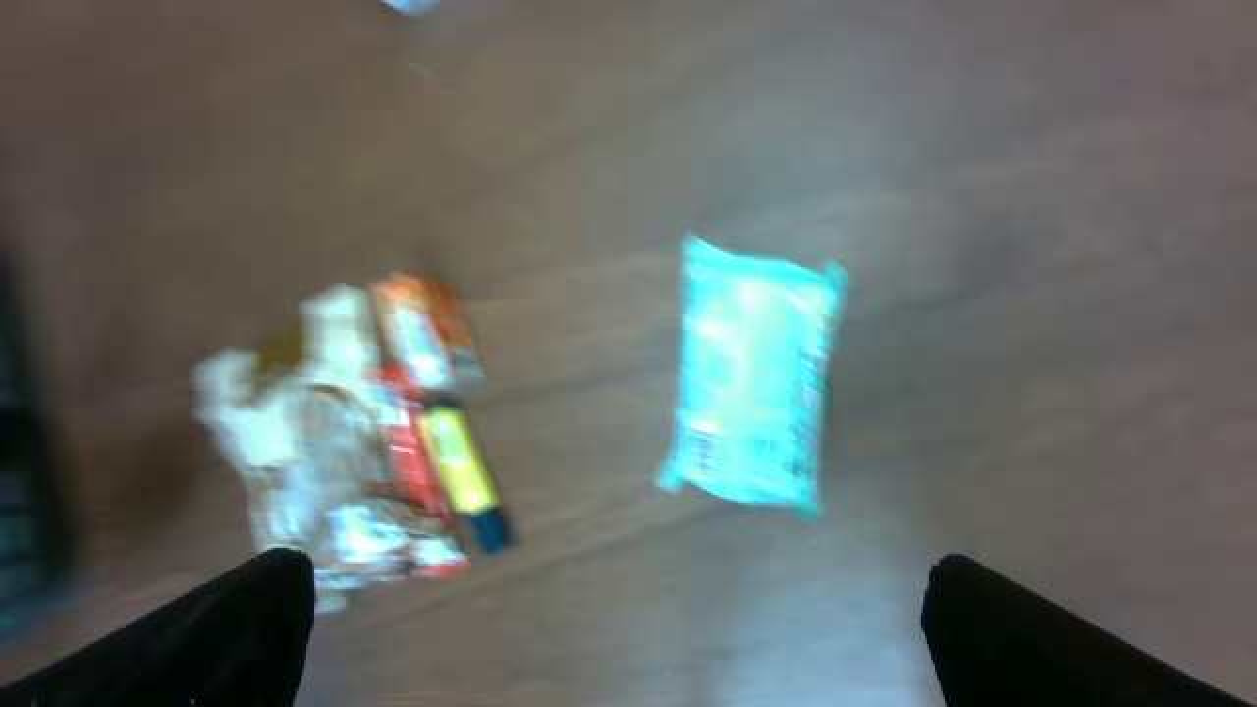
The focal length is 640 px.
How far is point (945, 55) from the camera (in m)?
0.384
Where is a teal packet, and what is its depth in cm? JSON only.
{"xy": [761, 305], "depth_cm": 29.8}
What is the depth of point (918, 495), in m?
0.395
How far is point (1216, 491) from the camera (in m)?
0.357
